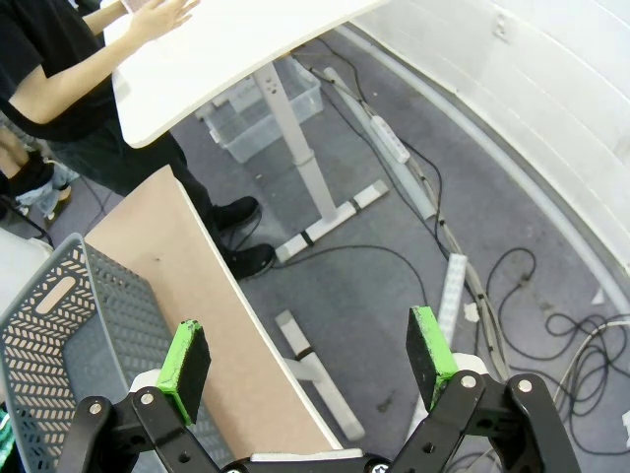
the spot at pixel column 328, row 382 or the spot at pixel column 250, row 299 nearer to camera
Reply in plain English.
Comparing the spot at pixel column 328, row 382 and the spot at pixel column 250, row 299, the smaller distance from the camera belongs to the spot at pixel column 328, row 382.
Report the depth value at the spot at pixel column 271, row 300. Reply in plain English.
The camera is separated from the spot at pixel column 271, row 300 by 136.0 cm.
Guess how far the spot at pixel column 331, row 351 is from the lens. Reply in plain English.
In this image, the depth of the spot at pixel column 331, row 351 is roughly 123.2 cm.
What's the depth to the spot at pixel column 579, row 396? Reply in plain English.
From where the picture was taken, the spot at pixel column 579, row 396 is about 91.8 cm away.
Estimate the distance from the camera to the spot at pixel column 624, row 208. Reply in plain English.
Judging by eye, the spot at pixel column 624, row 208 is 82.4 cm from the camera.
At what distance from the camera does the spot at pixel column 325, row 396 appear? Reply in plain English.
Looking through the camera, the spot at pixel column 325, row 396 is about 116.0 cm away.
how far the spot at pixel column 328, row 382 from the spot at pixel column 325, row 396
Reply in plain English.
The distance separating the spot at pixel column 328, row 382 and the spot at pixel column 325, row 396 is roughly 5.0 cm.
